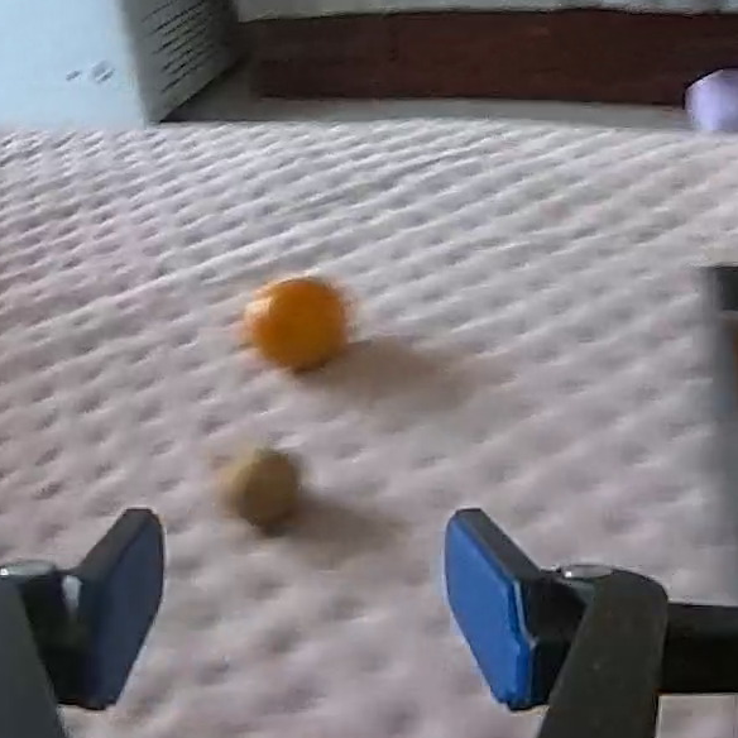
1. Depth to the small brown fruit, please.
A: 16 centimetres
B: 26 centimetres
B
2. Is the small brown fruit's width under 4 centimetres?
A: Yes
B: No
A
